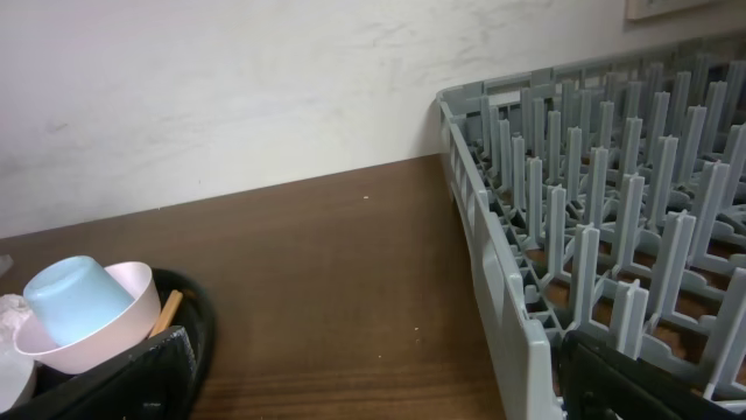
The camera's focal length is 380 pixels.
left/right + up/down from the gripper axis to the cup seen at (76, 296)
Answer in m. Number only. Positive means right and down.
-0.252, 0.130
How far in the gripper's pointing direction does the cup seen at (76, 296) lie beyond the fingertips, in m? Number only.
0.186
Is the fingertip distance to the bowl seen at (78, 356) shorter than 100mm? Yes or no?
No
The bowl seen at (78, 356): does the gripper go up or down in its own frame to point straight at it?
down
